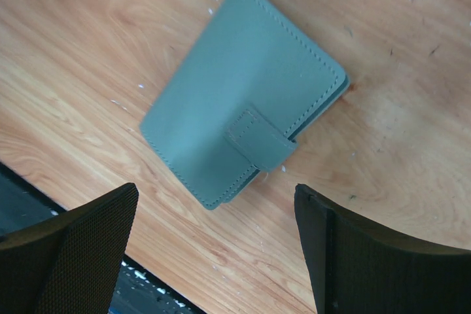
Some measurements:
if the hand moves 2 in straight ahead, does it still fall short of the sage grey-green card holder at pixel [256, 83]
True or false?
false

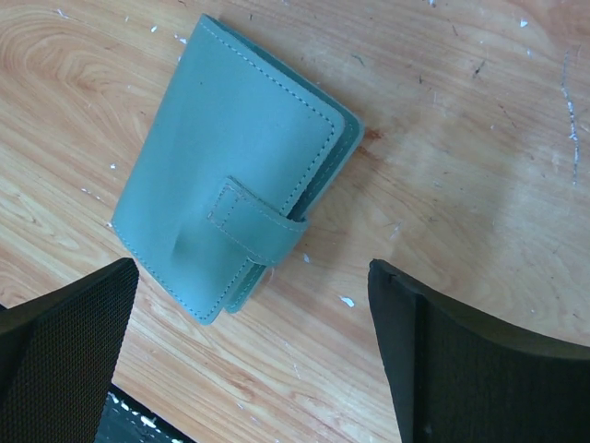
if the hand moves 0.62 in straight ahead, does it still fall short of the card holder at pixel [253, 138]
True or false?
true

